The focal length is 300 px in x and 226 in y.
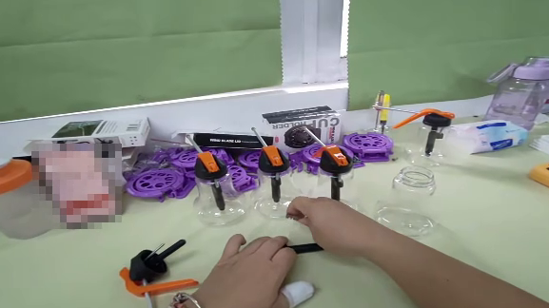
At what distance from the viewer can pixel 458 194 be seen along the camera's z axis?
0.481 meters

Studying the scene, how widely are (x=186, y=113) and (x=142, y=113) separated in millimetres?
83

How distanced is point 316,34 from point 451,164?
43.7 centimetres

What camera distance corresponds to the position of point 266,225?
0.447m

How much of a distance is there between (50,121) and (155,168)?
22.5cm

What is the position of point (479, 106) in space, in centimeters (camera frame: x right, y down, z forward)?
(53.9, -16.6, 80.7)

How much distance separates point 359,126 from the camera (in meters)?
0.699

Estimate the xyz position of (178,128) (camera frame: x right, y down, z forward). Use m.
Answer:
(-0.198, -0.071, 0.621)

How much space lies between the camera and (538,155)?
1.894 ft

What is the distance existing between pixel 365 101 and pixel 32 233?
2.223 feet

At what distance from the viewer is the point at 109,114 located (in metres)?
0.546

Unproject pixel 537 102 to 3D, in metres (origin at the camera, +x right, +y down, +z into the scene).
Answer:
(0.559, -0.146, 0.653)

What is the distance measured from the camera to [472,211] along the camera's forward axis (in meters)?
0.443

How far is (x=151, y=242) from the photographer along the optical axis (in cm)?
43.8

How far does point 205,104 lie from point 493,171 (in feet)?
1.816

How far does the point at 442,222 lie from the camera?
42.9cm

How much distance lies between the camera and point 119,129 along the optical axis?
0.521 m
